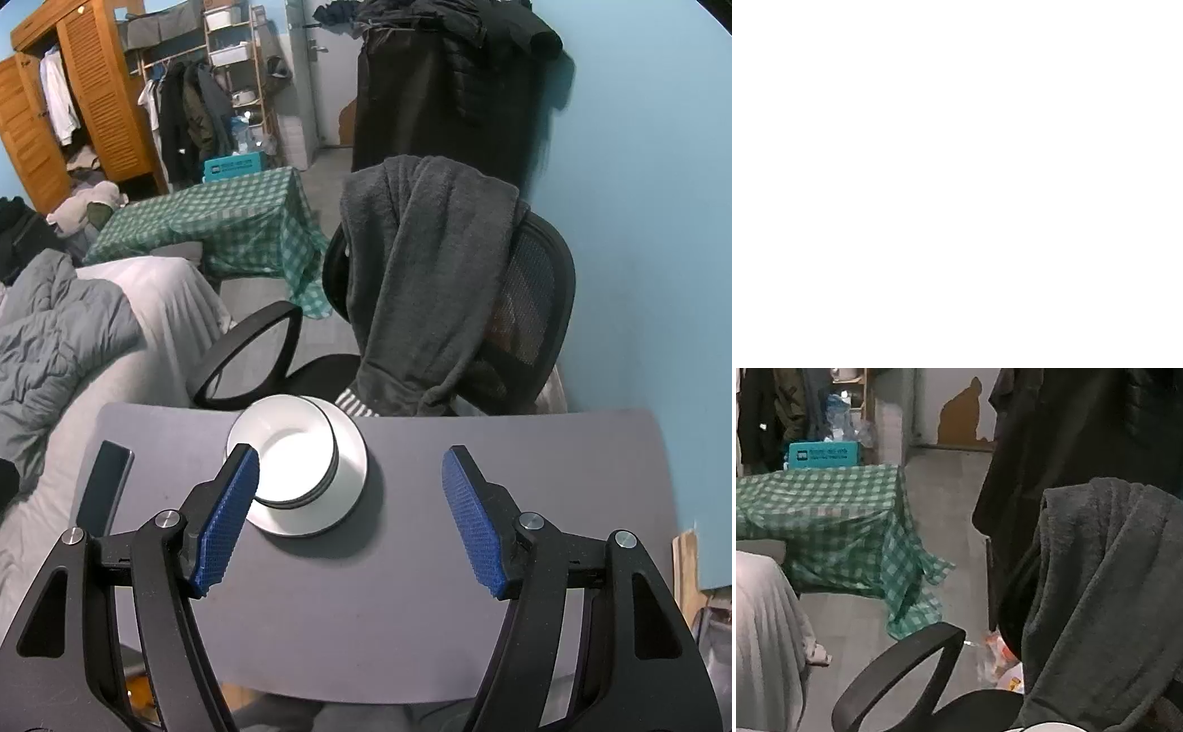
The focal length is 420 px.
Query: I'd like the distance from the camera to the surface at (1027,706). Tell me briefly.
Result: I'd estimate 2.3 feet.
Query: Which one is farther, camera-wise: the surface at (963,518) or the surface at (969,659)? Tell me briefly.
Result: The surface at (963,518) is more distant.
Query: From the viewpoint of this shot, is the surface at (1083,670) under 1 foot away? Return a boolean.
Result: false
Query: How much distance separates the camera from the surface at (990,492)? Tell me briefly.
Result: The camera is 4.1 feet from the surface at (990,492).
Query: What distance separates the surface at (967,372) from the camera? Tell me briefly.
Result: That's 8.3 feet.
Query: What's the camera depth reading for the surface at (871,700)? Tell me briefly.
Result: Roughly 1.8 feet.
